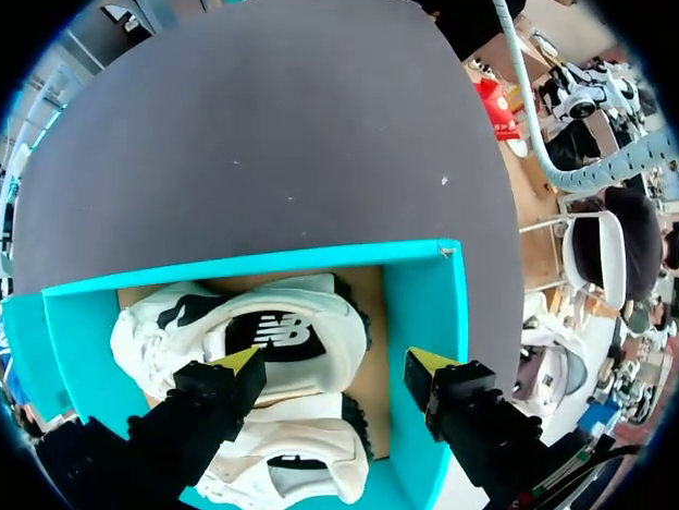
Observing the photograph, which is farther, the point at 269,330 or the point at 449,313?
the point at 269,330

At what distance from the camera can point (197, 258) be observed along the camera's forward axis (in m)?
0.226

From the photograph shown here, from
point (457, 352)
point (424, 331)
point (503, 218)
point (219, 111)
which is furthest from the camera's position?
point (503, 218)

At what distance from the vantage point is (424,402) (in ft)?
0.247

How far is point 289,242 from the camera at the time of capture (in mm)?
238

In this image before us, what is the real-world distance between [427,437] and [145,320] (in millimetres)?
265

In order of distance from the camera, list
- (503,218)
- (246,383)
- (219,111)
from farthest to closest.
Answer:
(503,218)
(219,111)
(246,383)

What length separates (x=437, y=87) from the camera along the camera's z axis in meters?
0.269

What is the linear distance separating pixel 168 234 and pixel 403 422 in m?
0.345

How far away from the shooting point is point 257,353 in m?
0.096

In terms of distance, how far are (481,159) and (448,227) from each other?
0.130 metres

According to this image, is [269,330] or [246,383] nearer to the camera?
[246,383]

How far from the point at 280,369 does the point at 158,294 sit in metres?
0.145

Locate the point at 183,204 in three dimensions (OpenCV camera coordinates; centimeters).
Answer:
(-18.7, -6.3, 22.6)

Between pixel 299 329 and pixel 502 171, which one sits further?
pixel 502 171

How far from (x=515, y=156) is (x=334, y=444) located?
5.956ft

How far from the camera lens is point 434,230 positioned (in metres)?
0.255

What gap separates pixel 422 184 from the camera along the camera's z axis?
256mm

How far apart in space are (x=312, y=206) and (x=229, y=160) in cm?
11.8

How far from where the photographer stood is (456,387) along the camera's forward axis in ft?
0.201

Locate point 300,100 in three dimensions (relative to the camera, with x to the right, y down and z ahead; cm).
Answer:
(-4.9, -19.9, 24.6)

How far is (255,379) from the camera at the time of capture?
0.287 feet

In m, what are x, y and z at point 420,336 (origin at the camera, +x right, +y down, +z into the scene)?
(0.060, 0.059, 0.154)
